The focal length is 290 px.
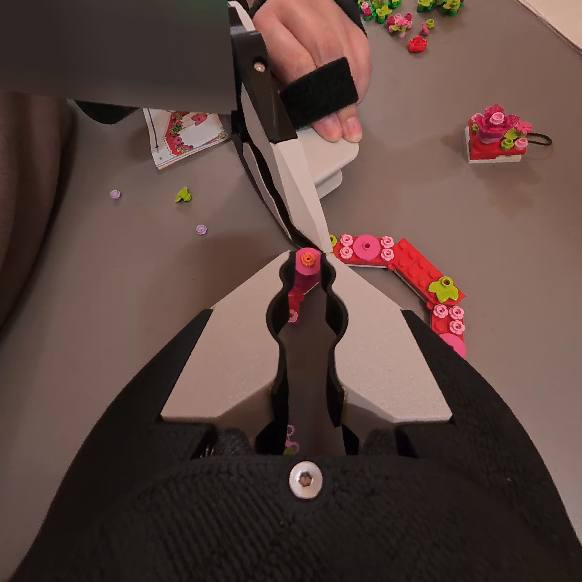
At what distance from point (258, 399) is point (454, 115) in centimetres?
25.2

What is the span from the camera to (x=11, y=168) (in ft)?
0.732

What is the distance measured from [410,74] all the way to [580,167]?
5.92 inches

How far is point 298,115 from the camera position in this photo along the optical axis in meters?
0.158

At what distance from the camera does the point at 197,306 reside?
20.0 centimetres

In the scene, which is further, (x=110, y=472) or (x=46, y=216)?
(x=46, y=216)

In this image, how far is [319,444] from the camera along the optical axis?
15.4 centimetres

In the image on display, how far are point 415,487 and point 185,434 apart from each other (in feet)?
0.152

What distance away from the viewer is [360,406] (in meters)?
0.068

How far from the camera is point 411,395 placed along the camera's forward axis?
67 millimetres

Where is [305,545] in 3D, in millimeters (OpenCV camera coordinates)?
(2, 38, 44)

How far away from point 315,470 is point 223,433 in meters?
0.022

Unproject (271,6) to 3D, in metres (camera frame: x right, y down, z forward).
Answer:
(-0.010, -0.158, 0.155)

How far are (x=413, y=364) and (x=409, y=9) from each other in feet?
1.195

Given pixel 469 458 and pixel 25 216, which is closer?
pixel 469 458

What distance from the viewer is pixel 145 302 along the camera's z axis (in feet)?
0.691

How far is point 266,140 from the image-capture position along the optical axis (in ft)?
0.497

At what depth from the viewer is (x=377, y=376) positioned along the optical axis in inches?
2.86

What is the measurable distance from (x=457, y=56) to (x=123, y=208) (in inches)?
12.35

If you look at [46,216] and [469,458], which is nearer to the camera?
[469,458]

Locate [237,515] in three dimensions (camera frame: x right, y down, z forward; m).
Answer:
(-0.008, 0.036, 0.048)
